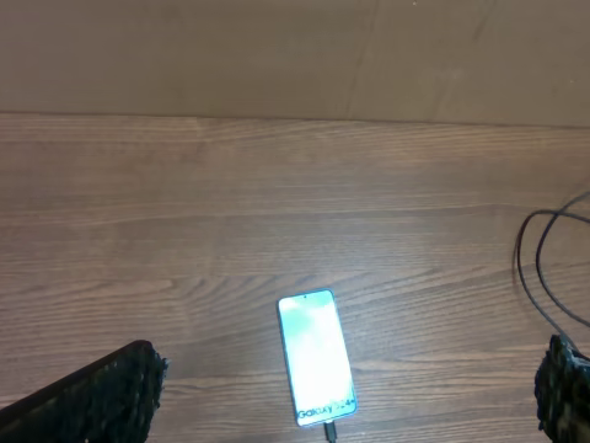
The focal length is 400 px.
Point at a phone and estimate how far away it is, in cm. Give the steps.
Pixel: (317, 357)
Edges: (287, 363), (346, 351)
Size in pixels = sqrt((346 - 287)**2 + (363 - 351)**2) = 60 px
Physical size ~ 7.6 cm
Depth = focal length * physical size / size in pixels = 400 * 7.6 / 60 = 50.7 cm
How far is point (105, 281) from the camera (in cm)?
50.6
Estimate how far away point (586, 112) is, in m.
0.709
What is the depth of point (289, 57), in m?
0.530
